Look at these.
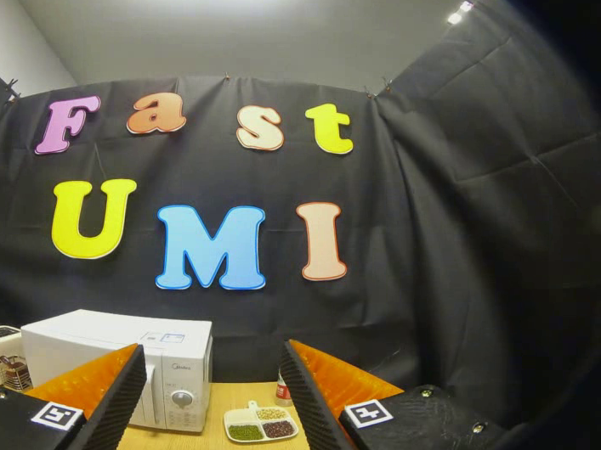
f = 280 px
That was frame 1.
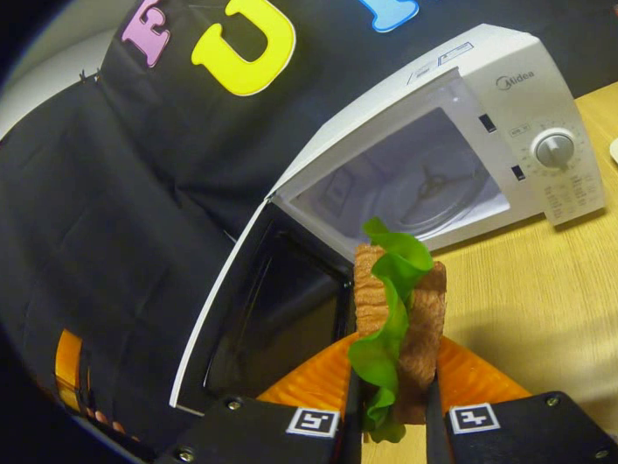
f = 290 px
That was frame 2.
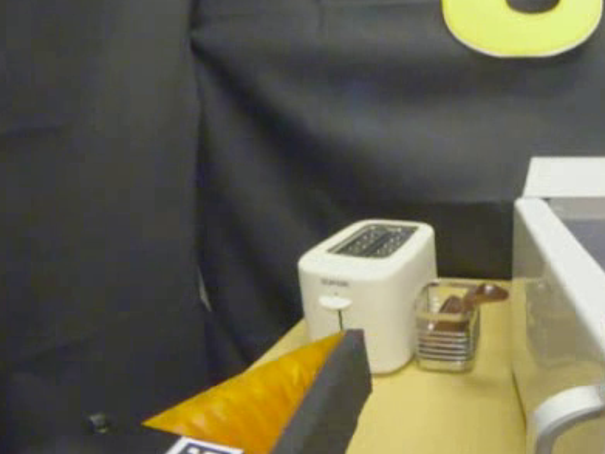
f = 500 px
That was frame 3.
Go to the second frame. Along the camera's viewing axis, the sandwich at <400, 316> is 10 cm out.
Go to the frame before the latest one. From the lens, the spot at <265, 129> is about 71 cm away.
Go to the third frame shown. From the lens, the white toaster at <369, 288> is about 58 cm away.
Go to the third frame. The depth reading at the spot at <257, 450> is 10 cm.
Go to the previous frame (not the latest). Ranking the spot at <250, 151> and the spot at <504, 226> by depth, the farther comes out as the spot at <250, 151>.
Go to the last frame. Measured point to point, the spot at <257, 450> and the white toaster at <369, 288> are 48 cm apart.
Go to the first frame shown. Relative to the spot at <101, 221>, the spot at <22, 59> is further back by 17 cm.
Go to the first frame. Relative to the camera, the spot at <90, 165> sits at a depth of 74 cm.
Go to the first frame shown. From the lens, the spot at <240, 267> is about 82 cm away.
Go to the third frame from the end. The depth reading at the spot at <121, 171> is 78 cm.
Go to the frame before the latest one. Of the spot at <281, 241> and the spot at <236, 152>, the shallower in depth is the spot at <281, 241>.
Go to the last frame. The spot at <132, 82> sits 82 cm from the camera.
